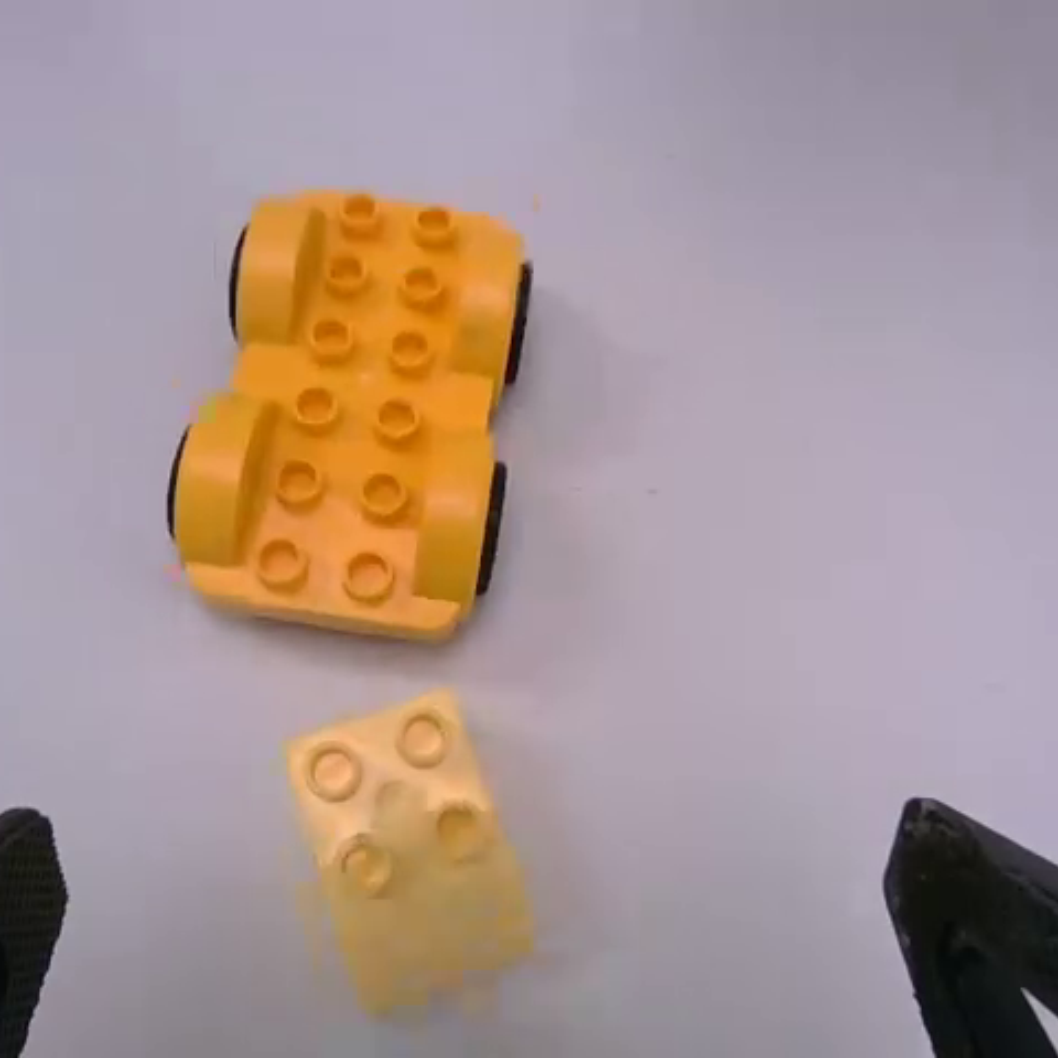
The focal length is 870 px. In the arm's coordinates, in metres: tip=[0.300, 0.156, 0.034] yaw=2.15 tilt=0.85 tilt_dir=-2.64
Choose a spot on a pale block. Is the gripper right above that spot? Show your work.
Pale block: pixel (404, 851)
Spot straight below the gripper: (443, 871)
Gap right in the image: about -0.007 m
Gap up in the image: about 0.004 m
Image right, in the arm's axes = (cos(yaw), sin(yaw)) = (cos(2.15), sin(2.15)) = (-0.547, 0.837)
Image up, in the arm's axes = (-sin(yaw), cos(yaw)) = (-0.837, -0.547)
Move = gap right * image right + gap up * image up = -0.007 * (-0.547, 0.837) + 0.004 * (-0.837, -0.547) = (0.000, -0.008) m
New position = tip + move = (0.300, 0.156) + (0.000, -0.008) = (0.300, 0.148) m
Length of the move = sqrt(0.000^2 + (-0.008)^2) = 0.008 m
Lined up (within 0.02 m)? 0.008 < 0.02, so yes
